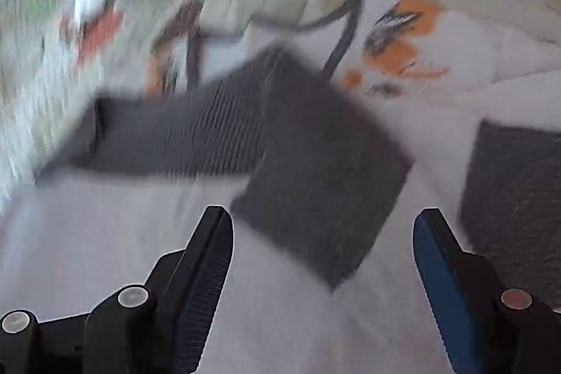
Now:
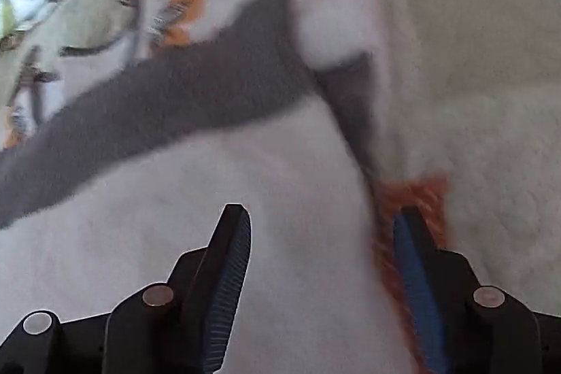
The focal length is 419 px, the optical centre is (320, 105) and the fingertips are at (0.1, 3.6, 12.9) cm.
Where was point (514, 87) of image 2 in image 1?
out of view
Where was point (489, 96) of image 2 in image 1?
out of view
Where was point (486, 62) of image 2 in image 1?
out of view
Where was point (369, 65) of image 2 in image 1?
out of view
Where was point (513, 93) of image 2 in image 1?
out of view
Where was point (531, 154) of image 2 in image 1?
out of view
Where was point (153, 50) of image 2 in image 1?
[369, 52]
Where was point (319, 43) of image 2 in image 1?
out of view
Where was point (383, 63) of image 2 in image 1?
out of view
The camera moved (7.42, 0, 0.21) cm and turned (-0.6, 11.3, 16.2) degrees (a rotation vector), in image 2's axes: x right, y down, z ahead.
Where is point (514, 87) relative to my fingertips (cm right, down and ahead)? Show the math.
Match in image 1: out of view, so can't triangulate
Depth by eye ≈ 16.0 cm
Right of the camera ≈ 8.0 cm
Down from the camera ≈ -0.8 cm
From the fingertips = (right, down, depth) - fingertips = (8.0, -0.8, 16.0) - (0.1, 3.6, 12.9) = (7.9, -4.4, 3.1) cm
Is that point where the fingertips would close? no
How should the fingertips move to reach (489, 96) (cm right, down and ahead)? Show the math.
Match in image 1: out of view, so can't triangulate
Depth by eye ≈ 16.3 cm
Right of the camera ≈ 6.9 cm
Down from the camera ≈ -0.4 cm
From the fingertips = (right, down, depth) - fingertips = (6.9, -0.4, 16.3) - (0.1, 3.6, 12.9) = (6.8, -4.0, 3.4) cm
Is that point where the fingertips would close? no
